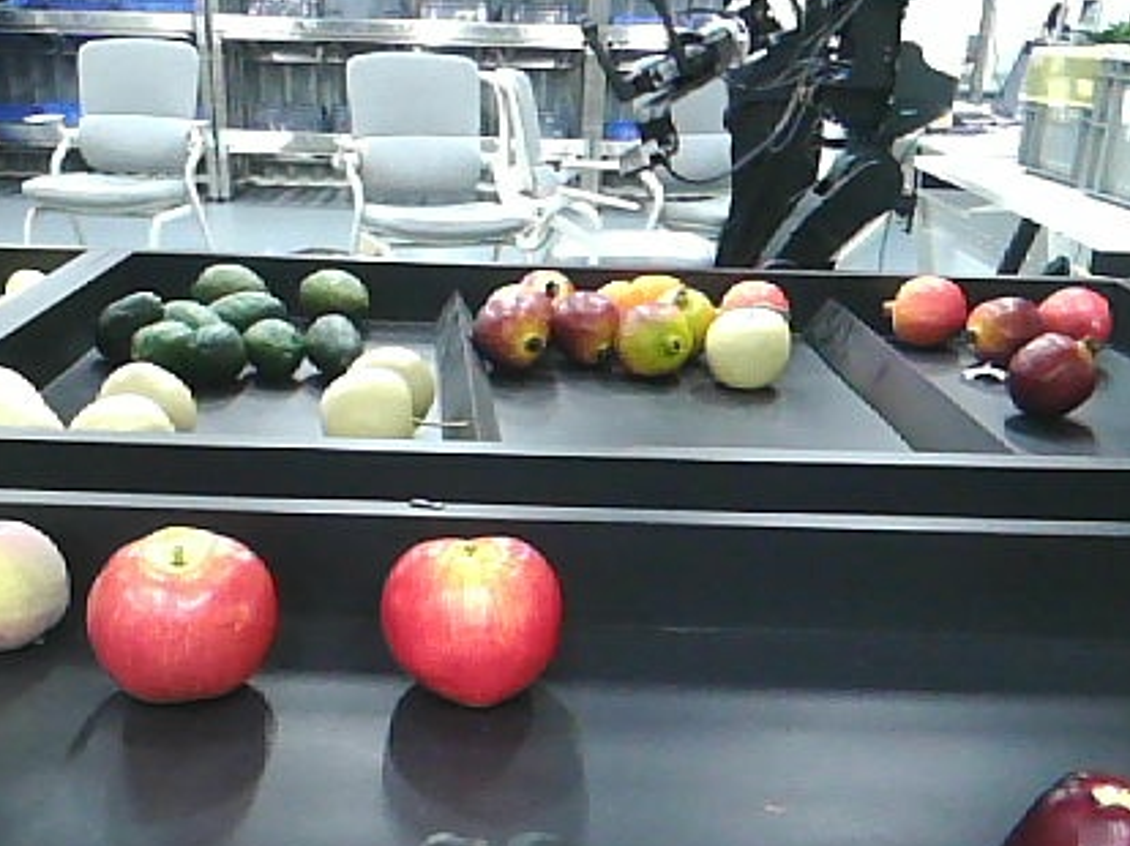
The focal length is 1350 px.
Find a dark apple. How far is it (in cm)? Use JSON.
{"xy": [184, 604], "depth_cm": 69.2}
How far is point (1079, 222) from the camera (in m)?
2.147
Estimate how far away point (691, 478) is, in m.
0.923
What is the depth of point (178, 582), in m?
0.696
